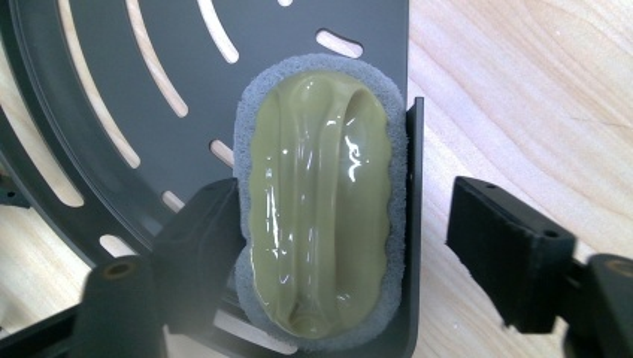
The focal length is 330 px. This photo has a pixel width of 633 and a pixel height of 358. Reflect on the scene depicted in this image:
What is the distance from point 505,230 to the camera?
0.245 ft

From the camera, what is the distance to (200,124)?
7.03 inches

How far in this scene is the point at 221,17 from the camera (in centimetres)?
17.4

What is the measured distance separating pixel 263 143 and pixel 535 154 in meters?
0.138

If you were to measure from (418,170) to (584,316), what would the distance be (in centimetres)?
7.4

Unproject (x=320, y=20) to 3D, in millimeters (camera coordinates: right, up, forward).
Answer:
(2, 83, 169)

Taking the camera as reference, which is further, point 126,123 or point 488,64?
point 126,123

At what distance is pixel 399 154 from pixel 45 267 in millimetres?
218

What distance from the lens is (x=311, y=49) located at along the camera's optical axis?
17.0 cm

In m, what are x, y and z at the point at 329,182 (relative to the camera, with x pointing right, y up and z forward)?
(0.005, -0.001, 0.118)

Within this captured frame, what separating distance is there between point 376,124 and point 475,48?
0.271 ft

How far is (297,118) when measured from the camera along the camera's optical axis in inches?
4.61

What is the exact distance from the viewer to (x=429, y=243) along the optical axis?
17.0 cm

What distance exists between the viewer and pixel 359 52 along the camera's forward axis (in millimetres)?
168

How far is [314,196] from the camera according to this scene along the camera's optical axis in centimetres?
11.9

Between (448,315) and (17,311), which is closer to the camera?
(448,315)

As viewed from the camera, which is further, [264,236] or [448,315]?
[448,315]
